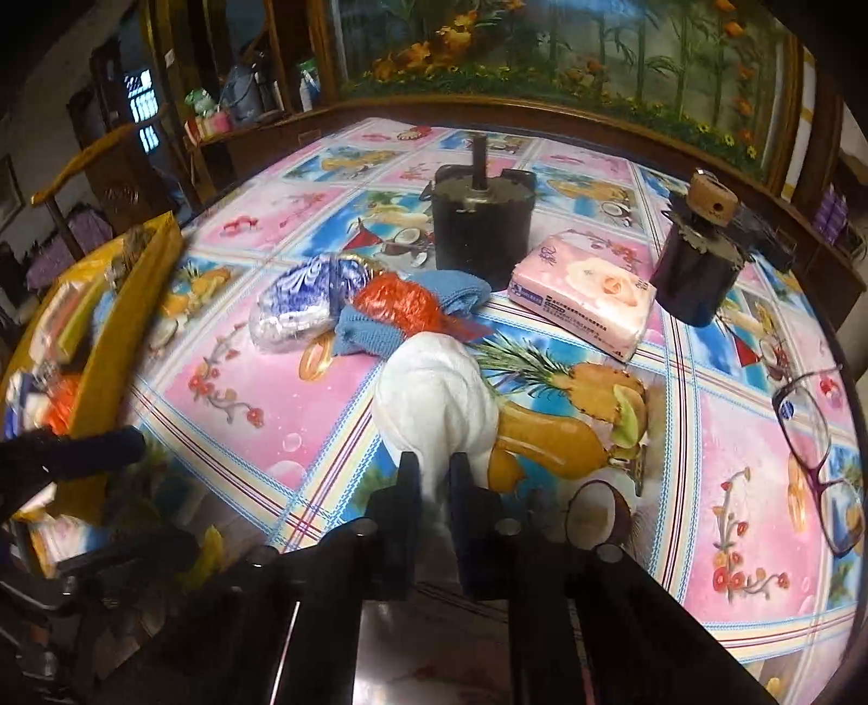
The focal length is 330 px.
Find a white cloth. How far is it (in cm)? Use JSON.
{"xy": [435, 407], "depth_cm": 11.6}
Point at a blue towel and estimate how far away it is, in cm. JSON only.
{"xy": [459, 292], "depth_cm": 15.6}
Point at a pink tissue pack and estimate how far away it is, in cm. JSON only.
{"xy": [576, 289], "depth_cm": 15.6}
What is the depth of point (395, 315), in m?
0.150
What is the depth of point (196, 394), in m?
0.166
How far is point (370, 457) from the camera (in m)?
0.139
